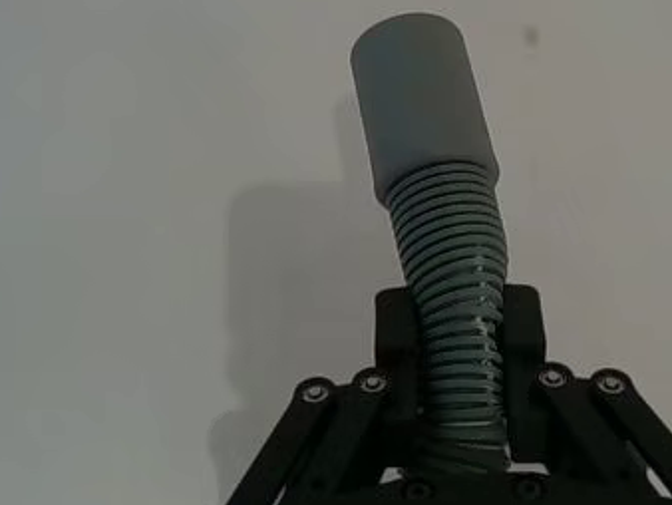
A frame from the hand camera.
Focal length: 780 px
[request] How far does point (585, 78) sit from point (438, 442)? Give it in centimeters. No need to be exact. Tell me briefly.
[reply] Best guess: 14 cm.
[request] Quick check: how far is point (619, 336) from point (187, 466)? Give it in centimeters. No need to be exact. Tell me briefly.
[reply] Around 11 cm.
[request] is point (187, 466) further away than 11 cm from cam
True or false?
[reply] true
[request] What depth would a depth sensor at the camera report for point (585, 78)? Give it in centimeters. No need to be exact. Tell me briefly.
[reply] The depth is 24 cm.
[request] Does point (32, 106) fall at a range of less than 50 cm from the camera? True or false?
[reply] true
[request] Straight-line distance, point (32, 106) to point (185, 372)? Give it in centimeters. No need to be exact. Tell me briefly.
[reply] That's roughly 11 cm.
